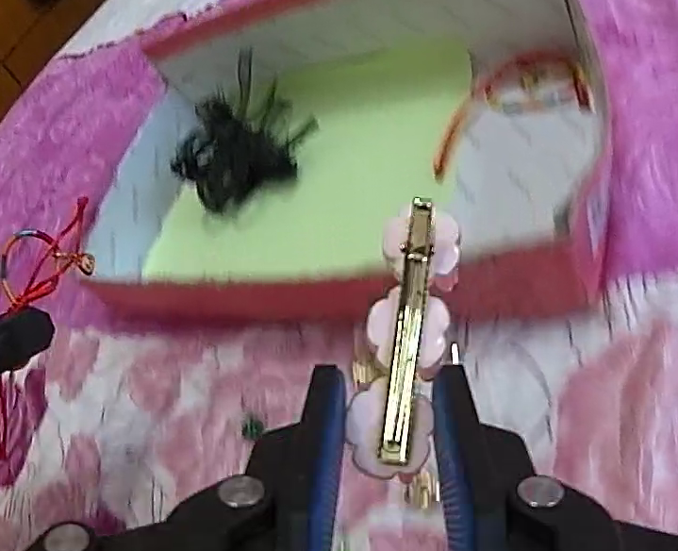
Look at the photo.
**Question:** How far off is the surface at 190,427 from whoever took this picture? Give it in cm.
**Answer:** It's 27.4 cm away.

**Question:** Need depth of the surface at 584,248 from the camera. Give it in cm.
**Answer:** It's 18.6 cm away.

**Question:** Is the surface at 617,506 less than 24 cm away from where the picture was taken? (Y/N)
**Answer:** Y

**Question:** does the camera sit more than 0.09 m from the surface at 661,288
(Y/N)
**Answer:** Y

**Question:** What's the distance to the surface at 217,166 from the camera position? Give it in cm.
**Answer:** It's 32.3 cm away.

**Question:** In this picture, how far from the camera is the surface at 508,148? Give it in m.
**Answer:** Around 0.270 m.

